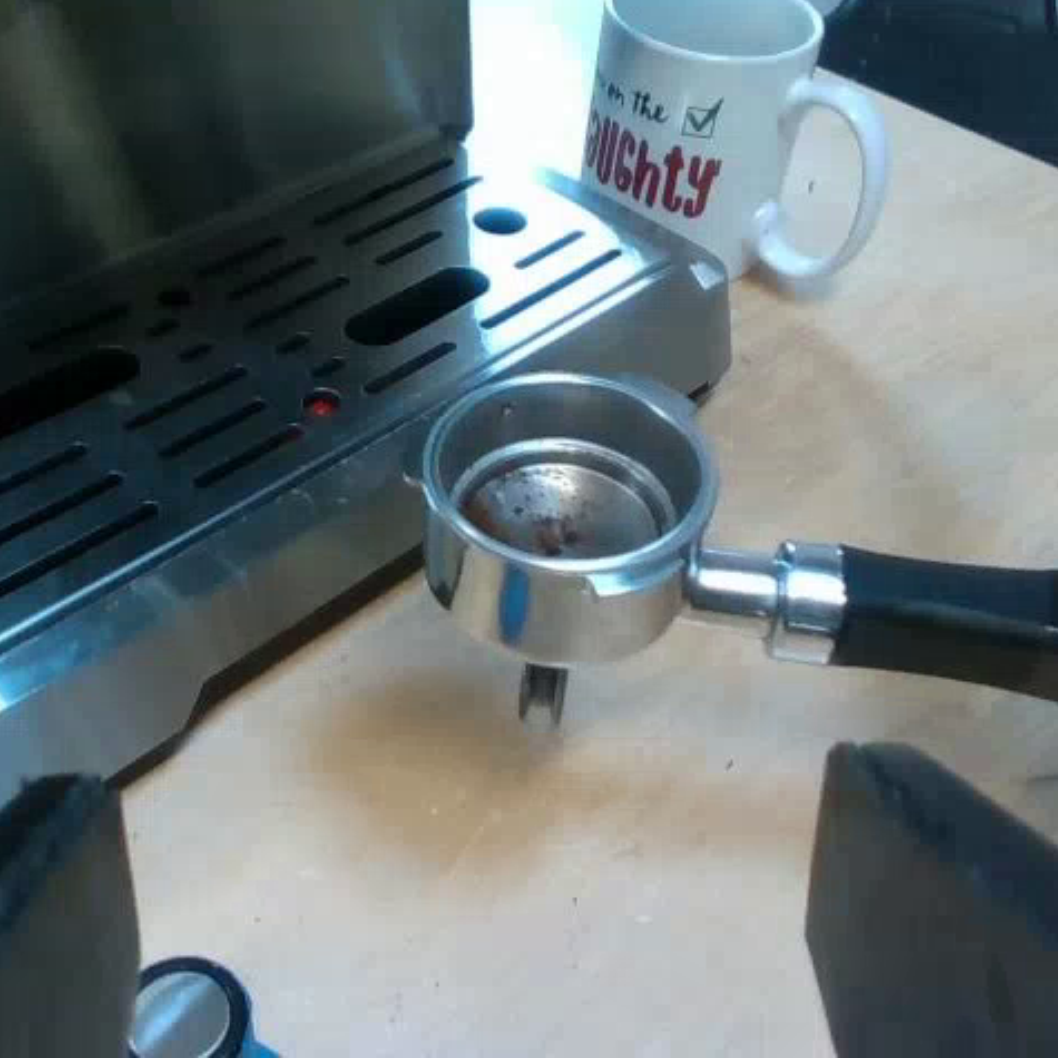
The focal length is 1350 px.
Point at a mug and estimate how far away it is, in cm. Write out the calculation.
Location: (711, 123)
Edge pixels: (588, 114), (886, 156)
Size in pixels = sqrt((886 - 588)^2 + (156 - 114)^2) = 301 px
Actual size: about 11.2 cm
Distance = focal length * actual size / size in pixels = 1350 * 11.2 / 301 = 50.2 cm
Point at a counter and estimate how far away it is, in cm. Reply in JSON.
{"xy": [444, 836], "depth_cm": 35.0}
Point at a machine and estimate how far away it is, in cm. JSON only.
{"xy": [154, 390], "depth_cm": 38.4}
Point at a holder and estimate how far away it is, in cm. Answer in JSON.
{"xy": [566, 524], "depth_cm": 30.5}
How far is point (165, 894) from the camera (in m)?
0.33
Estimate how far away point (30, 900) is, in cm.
9.3
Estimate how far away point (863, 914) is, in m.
0.11
